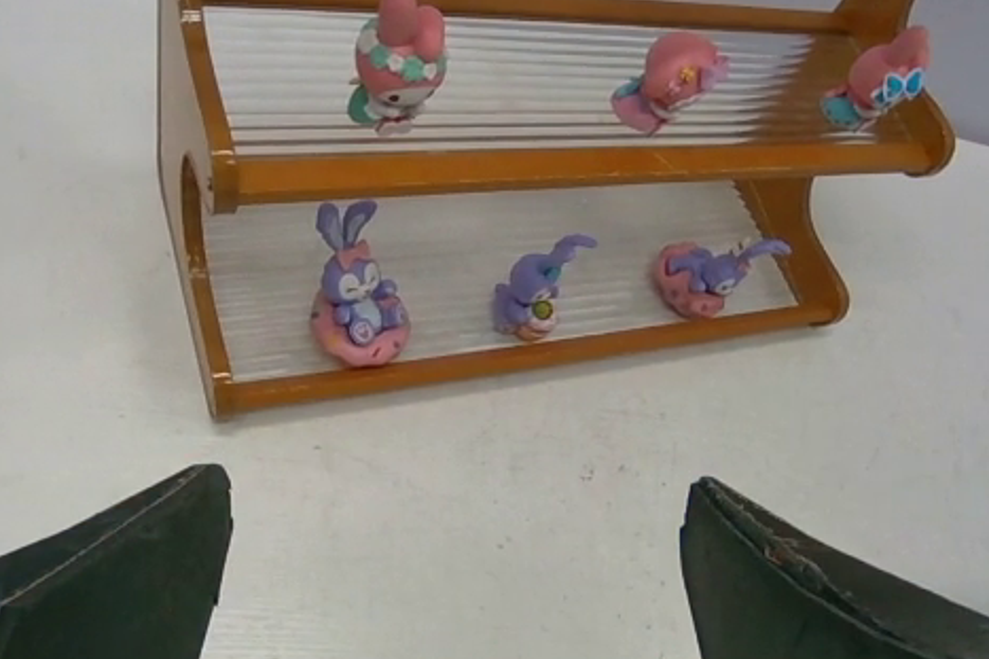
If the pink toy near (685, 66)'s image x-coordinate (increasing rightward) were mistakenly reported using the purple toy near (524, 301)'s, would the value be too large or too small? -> Too small
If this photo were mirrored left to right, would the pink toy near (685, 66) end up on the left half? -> Yes
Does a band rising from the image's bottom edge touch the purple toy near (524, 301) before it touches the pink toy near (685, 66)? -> Yes
